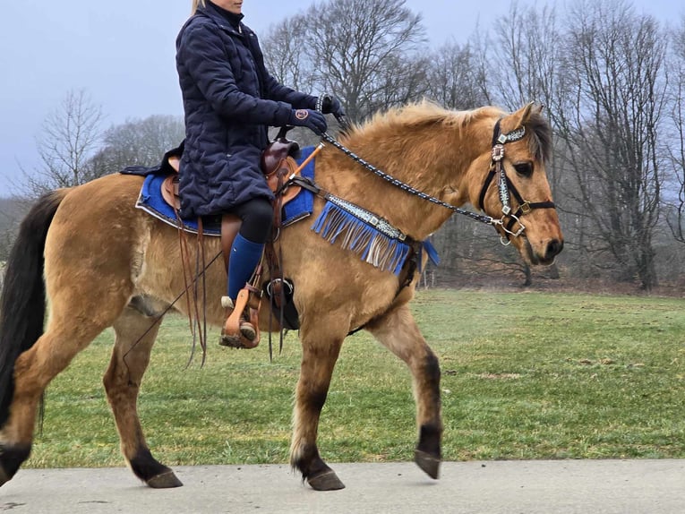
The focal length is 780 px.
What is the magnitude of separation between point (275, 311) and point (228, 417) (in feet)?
11.0

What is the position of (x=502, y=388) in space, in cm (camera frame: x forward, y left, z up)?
(938, -194, -158)

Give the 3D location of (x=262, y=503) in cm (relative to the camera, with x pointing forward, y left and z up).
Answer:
(444, 46, -141)

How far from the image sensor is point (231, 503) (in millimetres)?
4453

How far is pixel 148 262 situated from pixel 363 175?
1.49 metres

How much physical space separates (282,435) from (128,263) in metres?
2.61

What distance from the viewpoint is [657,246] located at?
118 feet

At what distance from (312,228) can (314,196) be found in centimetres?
23

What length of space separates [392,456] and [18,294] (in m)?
2.86

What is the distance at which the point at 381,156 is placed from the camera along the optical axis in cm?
501

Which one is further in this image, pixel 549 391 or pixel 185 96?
pixel 549 391

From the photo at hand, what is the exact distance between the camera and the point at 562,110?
3793 cm

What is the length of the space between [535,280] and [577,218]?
515 centimetres

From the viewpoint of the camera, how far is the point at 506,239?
4695 millimetres

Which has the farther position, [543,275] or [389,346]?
[543,275]

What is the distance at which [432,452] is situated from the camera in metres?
4.80

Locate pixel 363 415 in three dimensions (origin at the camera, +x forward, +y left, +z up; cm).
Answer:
(780, -22, -159)

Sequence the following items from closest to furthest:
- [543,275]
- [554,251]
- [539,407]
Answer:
[554,251] < [539,407] < [543,275]

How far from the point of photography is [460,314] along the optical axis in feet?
68.8

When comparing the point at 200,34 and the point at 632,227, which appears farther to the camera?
the point at 632,227

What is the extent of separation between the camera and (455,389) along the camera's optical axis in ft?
30.9

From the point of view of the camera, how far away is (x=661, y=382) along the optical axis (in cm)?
951

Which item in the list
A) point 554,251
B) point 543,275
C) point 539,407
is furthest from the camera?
point 543,275
